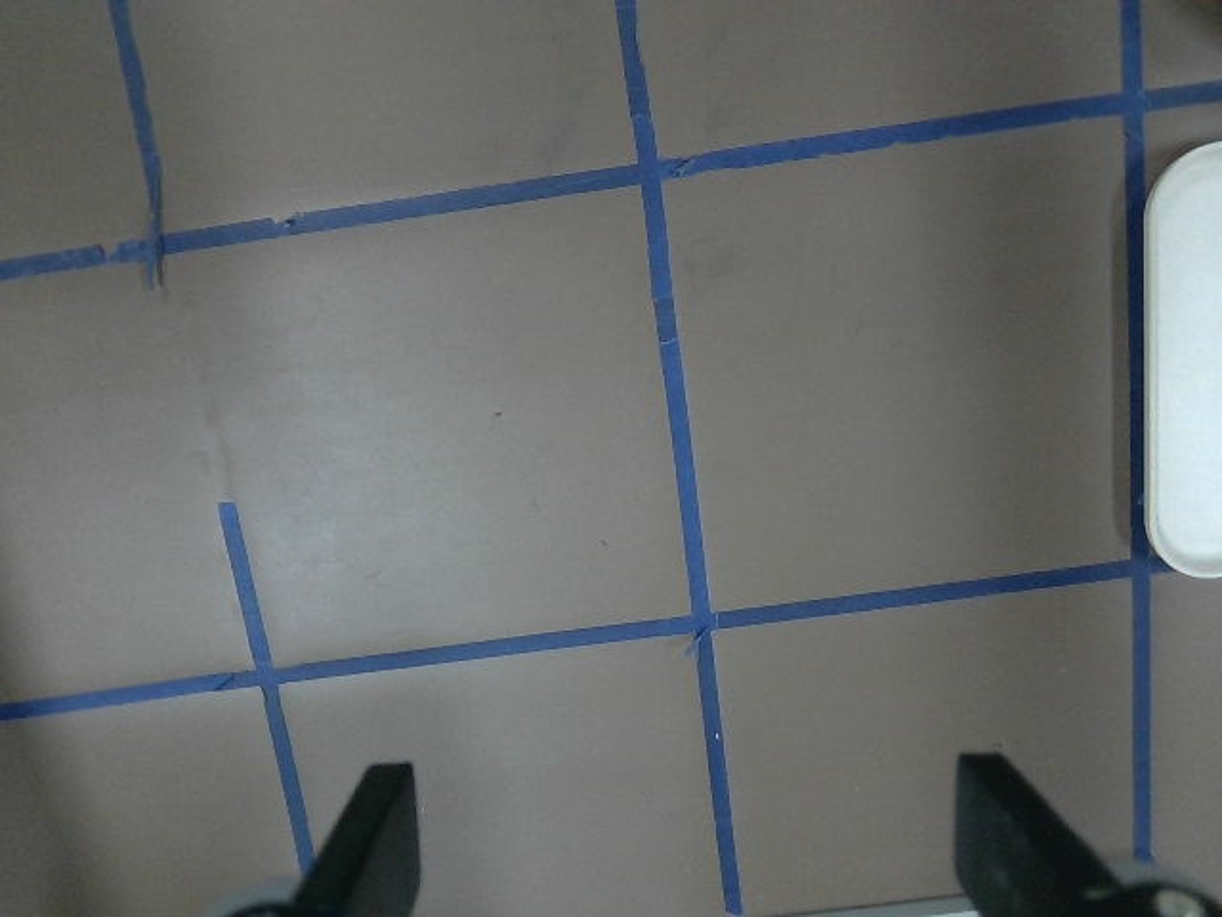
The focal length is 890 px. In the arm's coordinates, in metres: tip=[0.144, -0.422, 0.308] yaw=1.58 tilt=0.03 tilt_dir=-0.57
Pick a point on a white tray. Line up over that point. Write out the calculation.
White tray: pixel (1186, 199)
Where the gripper would land: (649, 483)
Offset right in the picture ≈ 0.268 m
Offset up in the picture ≈ 0.141 m
Picture right, in the arm's axes = (cos(yaw), sin(yaw)) = (cos(1.58), sin(1.58)) = (-0.009, 1.000)
Picture up, in the arm's axes = (-sin(yaw), cos(yaw)) = (-1.000, -0.009)
Move = offset right · picture right + offset up · picture up = 0.268 · (-0.009, 1.000) + 0.141 · (-1.000, -0.009) = (-0.143, 0.267) m
New position = tip + move = (0.144, -0.422) + (-0.143, 0.267) = (0.001, -0.155) m
Length of the move = √((-0.143)² + 0.267²) = 0.303 m
Lined up to begin with (within 0.02 m)? 0.303 ≥ 0.02, so no
